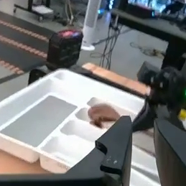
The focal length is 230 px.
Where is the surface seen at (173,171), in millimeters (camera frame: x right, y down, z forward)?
(27, 26, 76)

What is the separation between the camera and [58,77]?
2.069 ft

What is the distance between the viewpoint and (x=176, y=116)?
36.0 cm

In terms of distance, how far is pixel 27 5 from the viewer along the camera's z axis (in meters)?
4.37

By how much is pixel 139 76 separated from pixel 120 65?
282.5cm

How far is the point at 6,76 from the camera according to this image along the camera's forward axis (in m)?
2.36

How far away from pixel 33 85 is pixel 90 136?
17.9cm

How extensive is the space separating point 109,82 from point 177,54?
524 millimetres

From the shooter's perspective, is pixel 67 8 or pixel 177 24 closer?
pixel 177 24

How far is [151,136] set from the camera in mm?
512

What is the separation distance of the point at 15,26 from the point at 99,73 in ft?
10.51

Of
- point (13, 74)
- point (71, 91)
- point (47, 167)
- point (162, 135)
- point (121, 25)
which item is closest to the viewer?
point (162, 135)

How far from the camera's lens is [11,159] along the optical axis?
0.42 m

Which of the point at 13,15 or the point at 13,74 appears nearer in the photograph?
the point at 13,74

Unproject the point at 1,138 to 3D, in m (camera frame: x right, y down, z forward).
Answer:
(-0.149, 0.076, 0.409)

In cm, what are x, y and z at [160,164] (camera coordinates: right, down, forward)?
(2.7, 2.9, 9.1)

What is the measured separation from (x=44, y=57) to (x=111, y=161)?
2.95m

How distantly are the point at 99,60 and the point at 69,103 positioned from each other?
2.60 m

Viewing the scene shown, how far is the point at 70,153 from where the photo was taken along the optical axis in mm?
439

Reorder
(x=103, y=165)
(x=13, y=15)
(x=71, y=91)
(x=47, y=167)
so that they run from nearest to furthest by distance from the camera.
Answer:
(x=103, y=165)
(x=47, y=167)
(x=71, y=91)
(x=13, y=15)

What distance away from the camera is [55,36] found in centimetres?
252.3

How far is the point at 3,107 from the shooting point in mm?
477
